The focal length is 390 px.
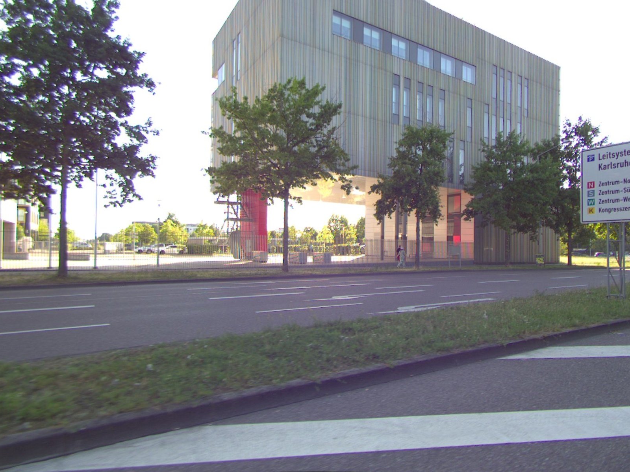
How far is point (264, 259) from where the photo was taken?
109 ft

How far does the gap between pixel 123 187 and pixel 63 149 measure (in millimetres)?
2972

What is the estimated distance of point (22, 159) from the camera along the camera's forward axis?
1464cm

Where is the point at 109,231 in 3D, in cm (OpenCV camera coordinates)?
(-1187, -24, 2263)

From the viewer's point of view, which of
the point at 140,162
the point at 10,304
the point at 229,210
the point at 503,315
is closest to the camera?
the point at 503,315

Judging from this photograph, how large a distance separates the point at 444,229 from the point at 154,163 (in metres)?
32.1

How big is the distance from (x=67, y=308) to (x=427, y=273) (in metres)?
17.4

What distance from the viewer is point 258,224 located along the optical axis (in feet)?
130

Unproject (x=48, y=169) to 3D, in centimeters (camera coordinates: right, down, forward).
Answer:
(-1228, -293, 1810)

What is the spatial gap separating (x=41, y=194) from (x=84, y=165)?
395 cm

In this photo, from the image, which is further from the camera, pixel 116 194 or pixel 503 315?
pixel 116 194

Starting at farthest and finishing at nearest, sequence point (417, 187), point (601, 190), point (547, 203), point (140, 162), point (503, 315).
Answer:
point (547, 203) → point (417, 187) → point (140, 162) → point (601, 190) → point (503, 315)

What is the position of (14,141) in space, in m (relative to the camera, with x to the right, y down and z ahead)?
(-11.00, -3.33, 14.39)

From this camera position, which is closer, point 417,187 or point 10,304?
point 10,304

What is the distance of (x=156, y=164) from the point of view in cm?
1908

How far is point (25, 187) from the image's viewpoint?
17.5 m

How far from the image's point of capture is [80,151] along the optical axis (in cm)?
1555

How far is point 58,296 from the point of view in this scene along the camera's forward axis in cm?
1133

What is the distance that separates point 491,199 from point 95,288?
2704 centimetres

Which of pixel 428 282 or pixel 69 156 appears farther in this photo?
pixel 69 156

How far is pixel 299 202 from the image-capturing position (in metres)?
22.3

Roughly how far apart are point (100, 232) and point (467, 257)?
32389 mm

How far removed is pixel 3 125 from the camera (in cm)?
1415
